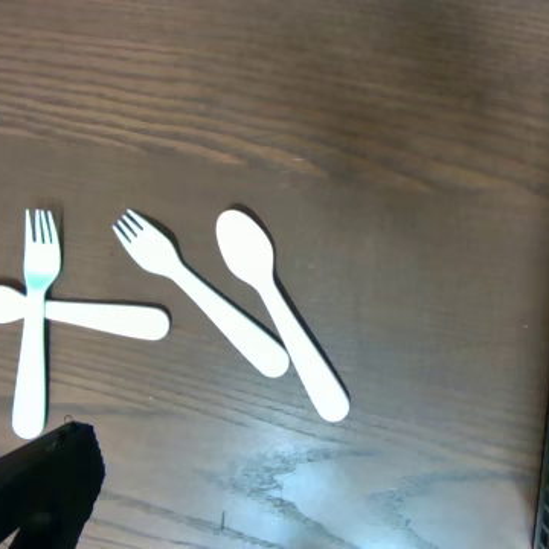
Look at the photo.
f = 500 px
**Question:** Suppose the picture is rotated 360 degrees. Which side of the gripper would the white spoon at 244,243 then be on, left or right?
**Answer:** Left.

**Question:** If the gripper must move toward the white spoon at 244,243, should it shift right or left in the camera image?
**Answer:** Left.

